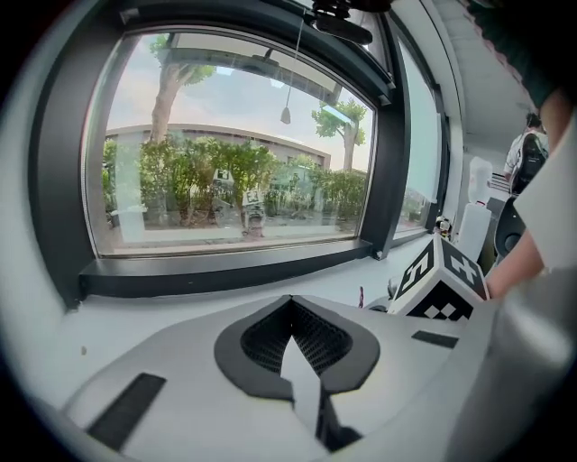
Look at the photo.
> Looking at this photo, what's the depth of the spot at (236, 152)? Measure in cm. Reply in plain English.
Around 27.4 cm.
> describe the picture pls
A fisheye view from a gripper shows its black fingers in front of a large window looking out on greenery and a low building, with a black-and-white marker block and someone's arm on the right.
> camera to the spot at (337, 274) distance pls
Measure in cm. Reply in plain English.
I'd say 36.4 cm.
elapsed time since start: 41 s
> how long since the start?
It's been 41 seconds since the start.
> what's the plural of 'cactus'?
Cacti or cactuses
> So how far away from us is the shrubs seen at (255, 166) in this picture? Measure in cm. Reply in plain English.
Its depth is about 30.4 cm.
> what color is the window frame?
The window frame is dark grey, close to black.
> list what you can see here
I can see a window, trees and greenery outside, a black gripper, a black-and-white patterned block, a white bottle-like container and part of a person's arm.
